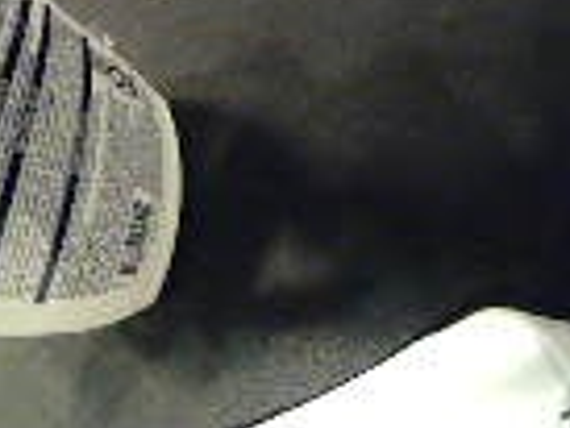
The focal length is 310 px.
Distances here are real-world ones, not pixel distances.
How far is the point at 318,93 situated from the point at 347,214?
50 millimetres

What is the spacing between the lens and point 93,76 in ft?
0.239

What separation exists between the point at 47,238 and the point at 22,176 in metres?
0.016

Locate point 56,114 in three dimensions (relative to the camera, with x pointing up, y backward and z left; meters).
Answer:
(0.021, -0.059, 0.054)

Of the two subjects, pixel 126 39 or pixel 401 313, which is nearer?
pixel 401 313

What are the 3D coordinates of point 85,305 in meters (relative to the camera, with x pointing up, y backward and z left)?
(-0.030, -0.081, 0.056)

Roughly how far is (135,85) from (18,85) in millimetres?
50

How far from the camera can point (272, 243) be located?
0.115 m

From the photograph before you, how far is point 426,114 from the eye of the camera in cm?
11.0

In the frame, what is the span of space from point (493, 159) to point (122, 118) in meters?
0.125

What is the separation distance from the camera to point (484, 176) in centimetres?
10.1

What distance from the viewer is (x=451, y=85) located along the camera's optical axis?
0.109 m

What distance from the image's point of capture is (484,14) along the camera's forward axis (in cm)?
10.9

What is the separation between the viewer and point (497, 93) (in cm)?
10.4

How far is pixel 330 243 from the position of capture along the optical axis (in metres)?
0.110

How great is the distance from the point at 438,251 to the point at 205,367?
89 millimetres

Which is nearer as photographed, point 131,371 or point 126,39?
point 131,371

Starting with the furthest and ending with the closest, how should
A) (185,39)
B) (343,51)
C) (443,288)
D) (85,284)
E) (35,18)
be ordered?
(185,39), (343,51), (443,288), (85,284), (35,18)

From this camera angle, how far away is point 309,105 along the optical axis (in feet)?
0.398

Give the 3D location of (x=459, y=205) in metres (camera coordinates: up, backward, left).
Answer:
(0.000, -0.102, -0.059)

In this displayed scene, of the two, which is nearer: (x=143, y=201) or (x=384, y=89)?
(x=143, y=201)

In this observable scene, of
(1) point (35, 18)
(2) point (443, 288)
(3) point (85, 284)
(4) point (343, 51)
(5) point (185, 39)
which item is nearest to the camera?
(1) point (35, 18)

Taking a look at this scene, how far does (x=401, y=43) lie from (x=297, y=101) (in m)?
0.051
